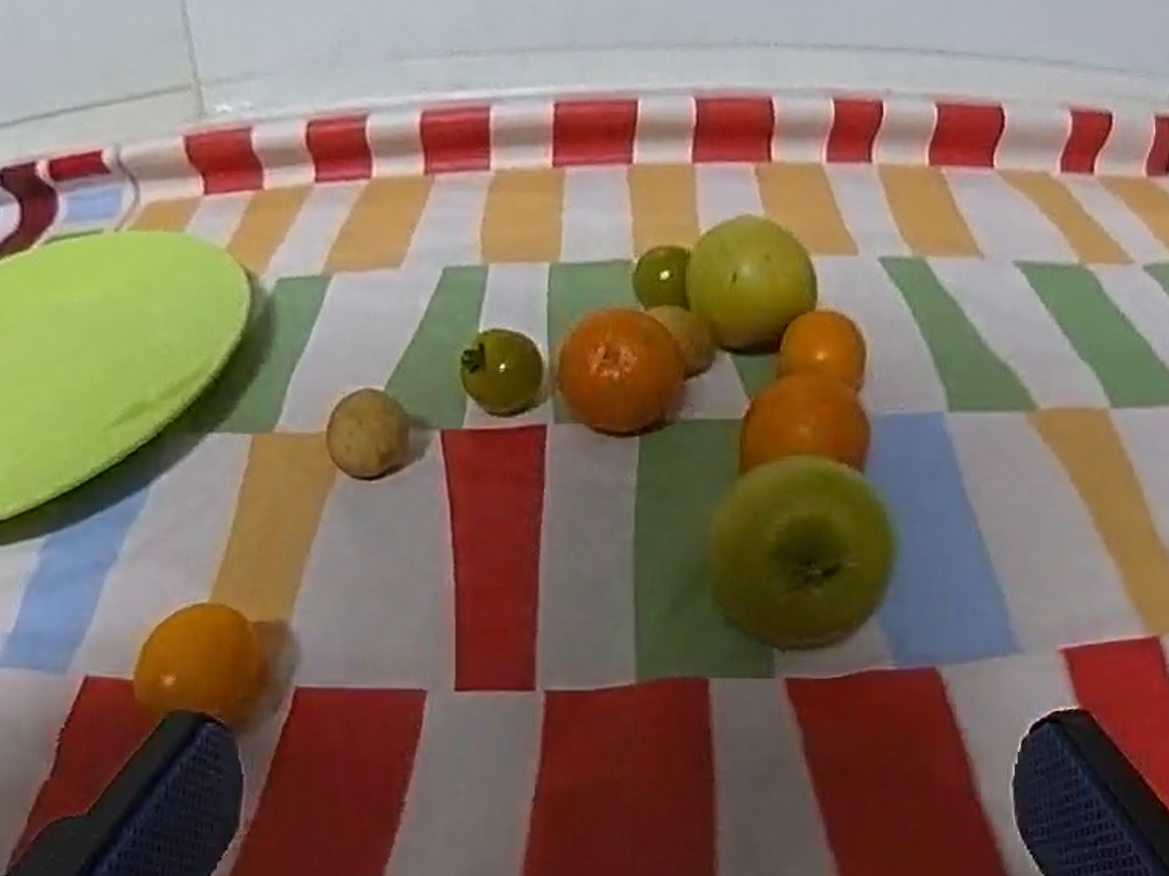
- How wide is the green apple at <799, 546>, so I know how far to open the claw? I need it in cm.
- roughly 4.7 centimetres
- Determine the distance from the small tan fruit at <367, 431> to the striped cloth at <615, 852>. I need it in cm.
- roughly 15.5 centimetres
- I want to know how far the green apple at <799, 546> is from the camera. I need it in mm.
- roughly 227 millimetres
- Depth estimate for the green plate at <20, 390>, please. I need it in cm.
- roughly 34.0 centimetres
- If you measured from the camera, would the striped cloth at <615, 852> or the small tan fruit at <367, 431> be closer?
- the striped cloth
